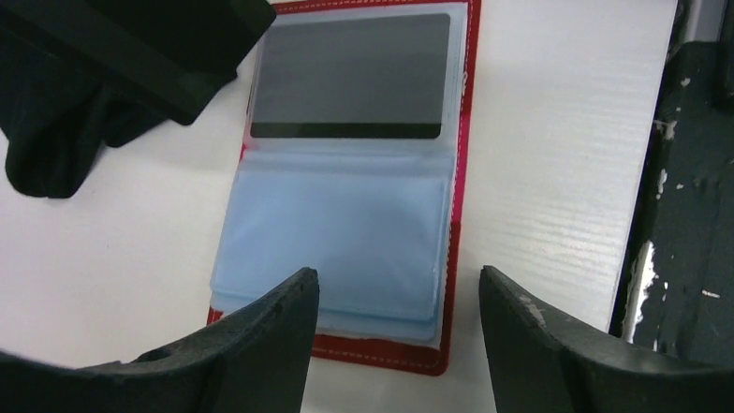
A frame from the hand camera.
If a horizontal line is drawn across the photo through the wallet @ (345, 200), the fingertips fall below it.
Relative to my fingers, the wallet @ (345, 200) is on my left.
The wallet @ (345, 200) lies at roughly 6 inches from the camera.
